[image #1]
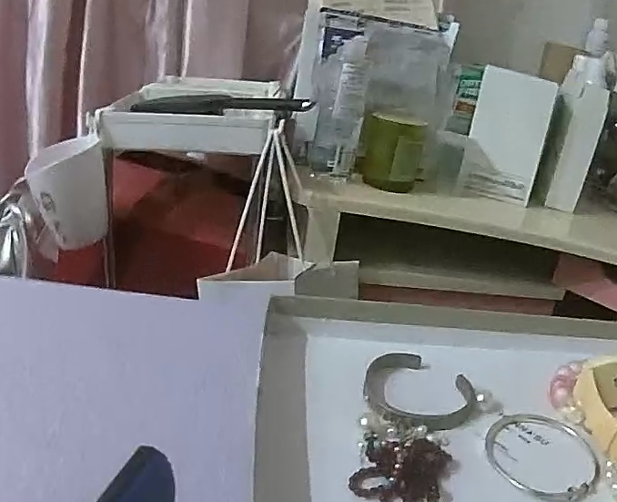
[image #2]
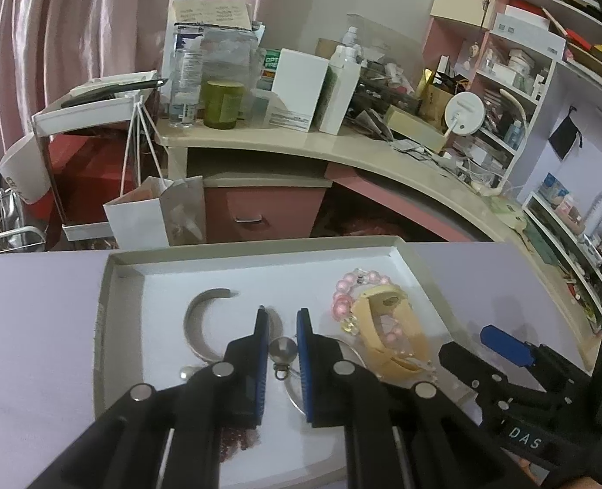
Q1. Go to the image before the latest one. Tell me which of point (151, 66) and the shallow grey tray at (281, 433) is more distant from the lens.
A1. point (151, 66)

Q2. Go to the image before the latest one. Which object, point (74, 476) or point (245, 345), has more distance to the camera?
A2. point (245, 345)

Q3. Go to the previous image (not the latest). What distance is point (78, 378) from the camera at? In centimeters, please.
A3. about 30.6cm

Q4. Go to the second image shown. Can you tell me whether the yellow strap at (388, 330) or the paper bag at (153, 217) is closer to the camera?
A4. the yellow strap

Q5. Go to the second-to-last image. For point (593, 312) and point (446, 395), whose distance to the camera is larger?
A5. point (593, 312)

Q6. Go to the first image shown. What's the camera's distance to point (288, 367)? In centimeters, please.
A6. about 33.7cm

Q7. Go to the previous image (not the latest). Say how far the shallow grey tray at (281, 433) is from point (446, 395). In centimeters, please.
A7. about 10.9cm

